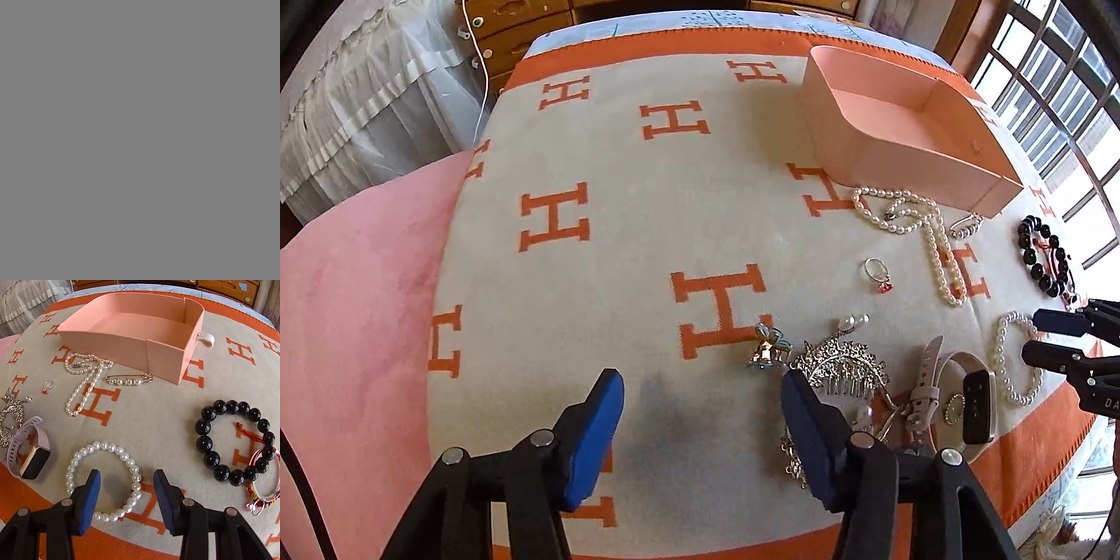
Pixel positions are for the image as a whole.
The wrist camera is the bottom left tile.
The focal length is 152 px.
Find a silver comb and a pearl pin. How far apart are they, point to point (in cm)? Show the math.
Silver comb: at (9, 418), depth: about 18.2 cm
Pearl pin: at (129, 379), depth: about 15.6 cm
Gap in the image plane: about 18.5 cm
Depth gap = 18.2 - 15.6 = 2.6 cm
Distance = sqrt(gap in the image plane^2 + depth gap^2) = sqrt(18.5^2 + 2.6^2) = 18.7 cm
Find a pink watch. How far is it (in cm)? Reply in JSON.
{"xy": [31, 454], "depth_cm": 12.9}
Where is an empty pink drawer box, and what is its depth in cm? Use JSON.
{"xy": [141, 334], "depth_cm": 18.3}
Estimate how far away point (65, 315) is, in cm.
26.0
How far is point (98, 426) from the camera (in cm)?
15.1
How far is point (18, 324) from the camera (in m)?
0.98
